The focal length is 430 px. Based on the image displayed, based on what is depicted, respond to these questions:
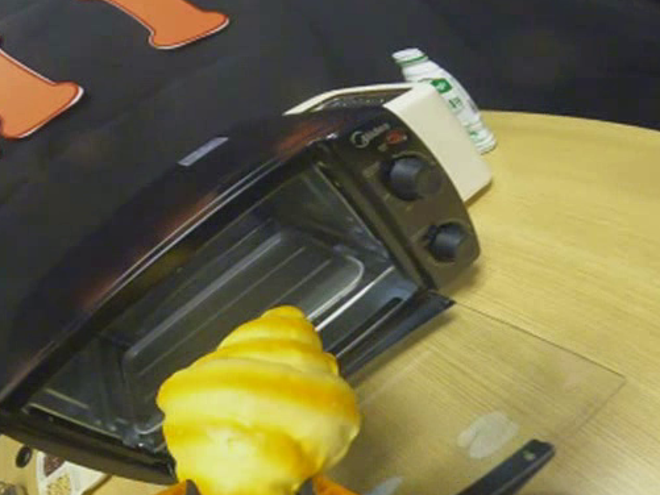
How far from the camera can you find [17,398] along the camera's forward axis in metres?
0.200

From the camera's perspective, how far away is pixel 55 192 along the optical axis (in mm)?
694

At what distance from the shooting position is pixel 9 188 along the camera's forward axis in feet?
2.091

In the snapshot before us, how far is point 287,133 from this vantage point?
11.84 inches

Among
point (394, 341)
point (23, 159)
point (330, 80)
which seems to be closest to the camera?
point (394, 341)

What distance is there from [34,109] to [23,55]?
0.439 feet

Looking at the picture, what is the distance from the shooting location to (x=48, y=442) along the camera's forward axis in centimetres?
21.4

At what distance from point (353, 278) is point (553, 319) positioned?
16.1 cm

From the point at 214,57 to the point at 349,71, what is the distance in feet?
1.033

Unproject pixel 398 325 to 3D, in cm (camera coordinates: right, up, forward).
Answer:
(5.4, -6.7, 32.7)

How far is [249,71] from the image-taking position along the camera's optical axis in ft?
2.695

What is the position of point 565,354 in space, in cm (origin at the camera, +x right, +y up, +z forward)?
(17.2, -7.5, 26.7)

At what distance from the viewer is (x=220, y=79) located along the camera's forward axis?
0.797 m

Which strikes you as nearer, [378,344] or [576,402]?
[576,402]

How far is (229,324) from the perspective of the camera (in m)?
0.384

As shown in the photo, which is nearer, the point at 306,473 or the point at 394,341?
the point at 306,473

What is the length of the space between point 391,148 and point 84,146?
2.162 ft

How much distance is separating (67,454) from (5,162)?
2.188ft

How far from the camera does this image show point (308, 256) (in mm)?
401

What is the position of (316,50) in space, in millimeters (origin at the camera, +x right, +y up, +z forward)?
(-5, 513, 879)

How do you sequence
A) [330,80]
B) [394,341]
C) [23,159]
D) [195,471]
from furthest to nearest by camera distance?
[330,80], [23,159], [394,341], [195,471]

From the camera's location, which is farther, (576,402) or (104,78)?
(104,78)

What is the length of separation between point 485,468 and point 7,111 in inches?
34.82
